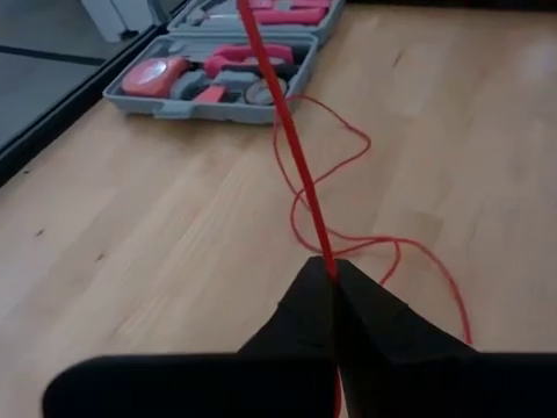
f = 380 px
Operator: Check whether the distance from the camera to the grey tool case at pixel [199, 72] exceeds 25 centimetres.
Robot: Yep
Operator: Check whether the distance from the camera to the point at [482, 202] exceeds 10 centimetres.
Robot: Yep
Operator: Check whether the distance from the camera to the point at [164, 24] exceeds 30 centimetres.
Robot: Yep
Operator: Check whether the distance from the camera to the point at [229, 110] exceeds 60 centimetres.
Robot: Nope
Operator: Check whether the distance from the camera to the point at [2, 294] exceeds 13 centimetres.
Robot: Yep
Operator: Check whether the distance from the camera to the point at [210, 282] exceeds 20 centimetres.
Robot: Yep
